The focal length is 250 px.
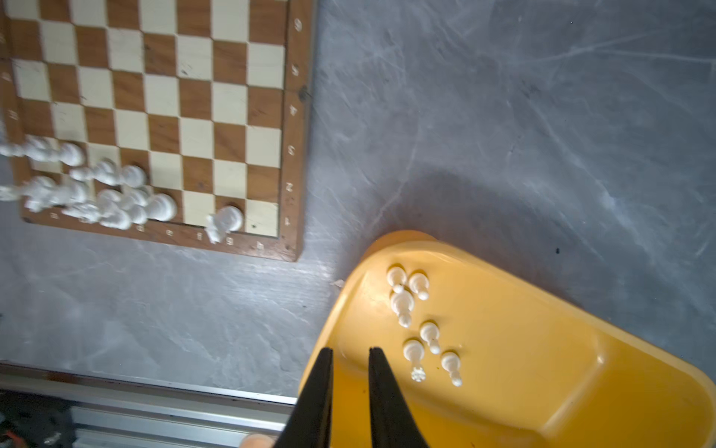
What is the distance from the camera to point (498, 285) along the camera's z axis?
0.20 m

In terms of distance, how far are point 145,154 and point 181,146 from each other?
0.098ft

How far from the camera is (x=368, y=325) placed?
222 millimetres

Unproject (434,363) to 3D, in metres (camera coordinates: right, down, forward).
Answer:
(0.077, 0.123, 0.226)

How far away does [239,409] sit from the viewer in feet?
0.88

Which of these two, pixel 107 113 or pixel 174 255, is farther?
pixel 174 255

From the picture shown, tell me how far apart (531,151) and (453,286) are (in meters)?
0.11

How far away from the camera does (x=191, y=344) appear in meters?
0.25

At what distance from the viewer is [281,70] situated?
0.564ft

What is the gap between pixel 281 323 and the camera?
234 mm

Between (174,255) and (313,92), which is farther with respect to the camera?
(174,255)

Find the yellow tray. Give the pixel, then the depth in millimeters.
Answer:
(543,368), 217 millimeters

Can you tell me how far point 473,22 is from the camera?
17.1 centimetres

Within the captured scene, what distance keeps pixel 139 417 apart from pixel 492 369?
374 mm

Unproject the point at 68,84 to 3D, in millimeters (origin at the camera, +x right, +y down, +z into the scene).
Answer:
(-209, -93, 186)

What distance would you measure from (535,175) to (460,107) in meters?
0.07

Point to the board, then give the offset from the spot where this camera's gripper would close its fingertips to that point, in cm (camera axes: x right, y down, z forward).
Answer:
(299, 155), offset (-3.6, -9.2, 8.9)

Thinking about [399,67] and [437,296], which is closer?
[399,67]

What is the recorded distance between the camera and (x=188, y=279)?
0.23m
